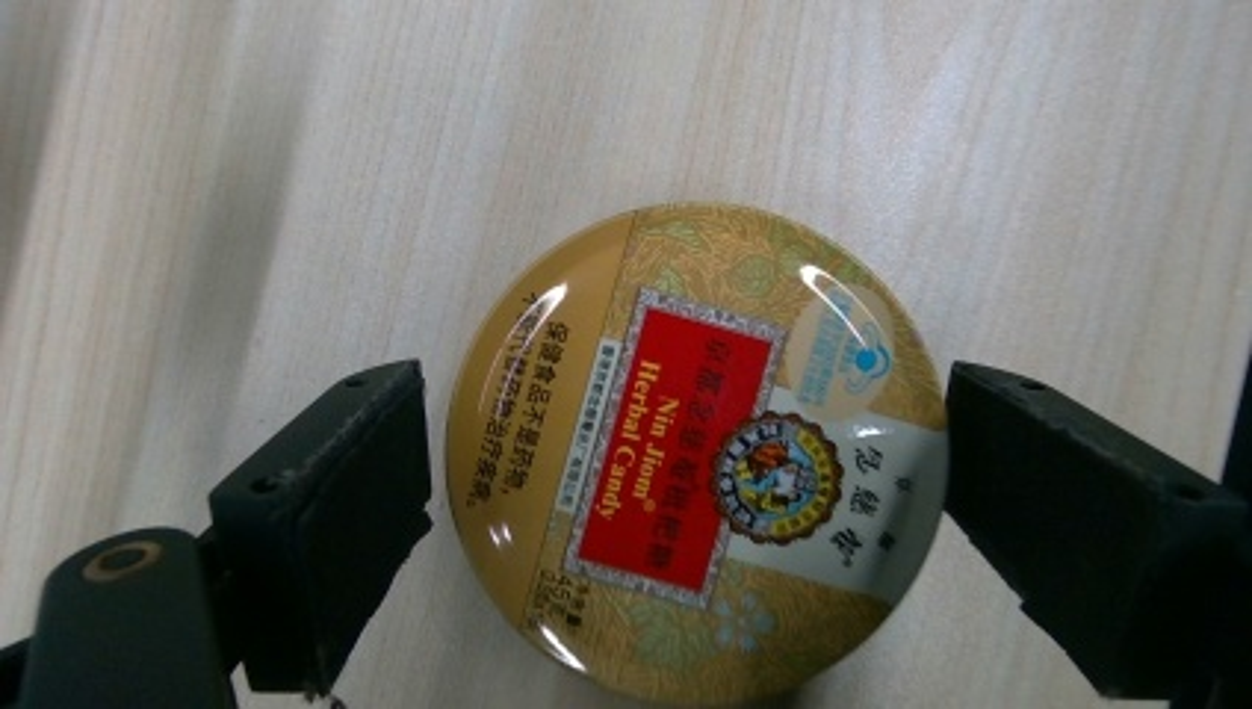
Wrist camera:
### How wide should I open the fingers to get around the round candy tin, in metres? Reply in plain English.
Close to 0.069 metres.

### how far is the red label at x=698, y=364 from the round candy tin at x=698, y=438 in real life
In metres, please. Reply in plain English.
roughly 0.010 metres

